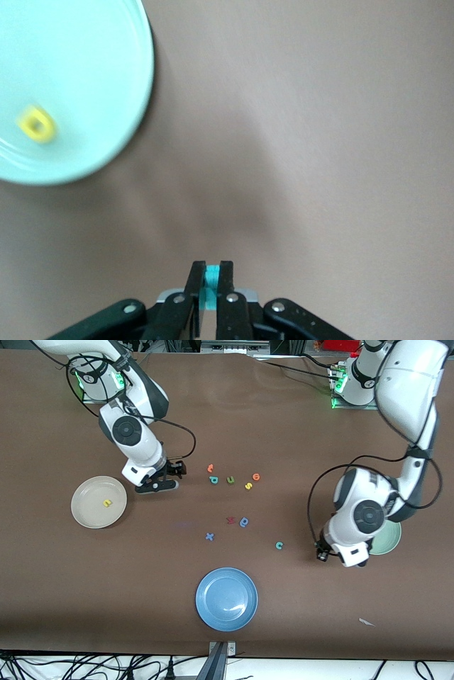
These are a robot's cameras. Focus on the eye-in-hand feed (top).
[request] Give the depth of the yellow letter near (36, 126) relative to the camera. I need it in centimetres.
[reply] 23.0
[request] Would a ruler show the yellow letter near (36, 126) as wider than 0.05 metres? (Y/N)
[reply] N.
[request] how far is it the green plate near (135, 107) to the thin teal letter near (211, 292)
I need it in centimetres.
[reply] 14.5
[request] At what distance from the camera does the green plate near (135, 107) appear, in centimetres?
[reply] 21.0
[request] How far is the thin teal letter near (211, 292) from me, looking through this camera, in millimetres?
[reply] 146
